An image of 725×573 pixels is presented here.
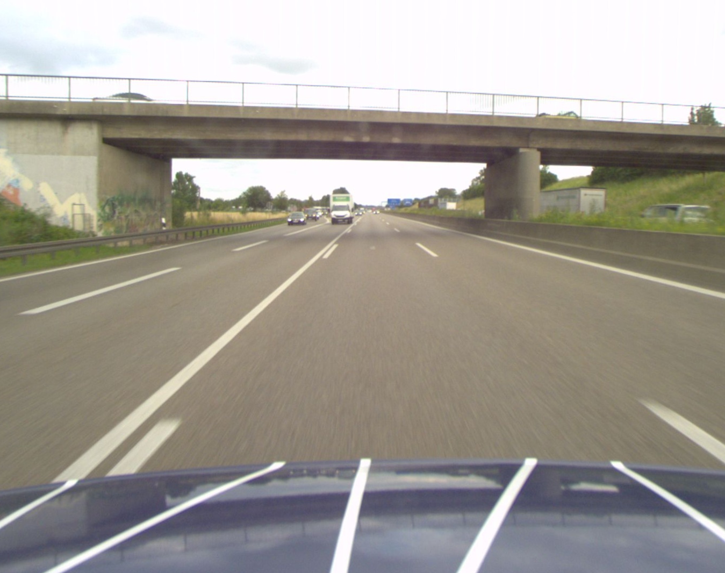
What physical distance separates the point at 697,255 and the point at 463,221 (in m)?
24.4

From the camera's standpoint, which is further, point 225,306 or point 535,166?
point 535,166

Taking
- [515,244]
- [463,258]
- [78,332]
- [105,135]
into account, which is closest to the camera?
[78,332]

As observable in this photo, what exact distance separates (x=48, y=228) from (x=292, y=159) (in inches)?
606

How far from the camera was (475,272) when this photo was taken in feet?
40.2

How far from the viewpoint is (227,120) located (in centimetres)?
2198

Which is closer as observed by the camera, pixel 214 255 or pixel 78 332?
pixel 78 332

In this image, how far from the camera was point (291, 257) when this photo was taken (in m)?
17.1

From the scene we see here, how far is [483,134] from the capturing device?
82.2ft

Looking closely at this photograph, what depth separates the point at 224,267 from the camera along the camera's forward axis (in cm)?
1452

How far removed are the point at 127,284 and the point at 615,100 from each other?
2507cm

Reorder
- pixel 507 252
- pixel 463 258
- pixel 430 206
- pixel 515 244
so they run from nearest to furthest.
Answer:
pixel 463 258, pixel 507 252, pixel 515 244, pixel 430 206

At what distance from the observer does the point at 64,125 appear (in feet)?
69.7

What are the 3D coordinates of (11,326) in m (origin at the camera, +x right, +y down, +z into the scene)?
(-5.30, 0.57, 7.58)

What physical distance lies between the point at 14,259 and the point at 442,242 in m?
15.5

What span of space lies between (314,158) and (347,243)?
974 cm

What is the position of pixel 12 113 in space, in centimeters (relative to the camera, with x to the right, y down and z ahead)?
(-1494, -739, 2013)

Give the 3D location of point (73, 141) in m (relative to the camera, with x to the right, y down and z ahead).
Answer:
(-13.03, -6.54, 21.44)

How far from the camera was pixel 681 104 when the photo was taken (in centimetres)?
2551

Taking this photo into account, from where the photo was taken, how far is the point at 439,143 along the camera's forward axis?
2473 centimetres

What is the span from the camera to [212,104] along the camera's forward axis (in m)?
21.5

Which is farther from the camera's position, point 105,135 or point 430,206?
point 430,206

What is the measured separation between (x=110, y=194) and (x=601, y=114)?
25.3m
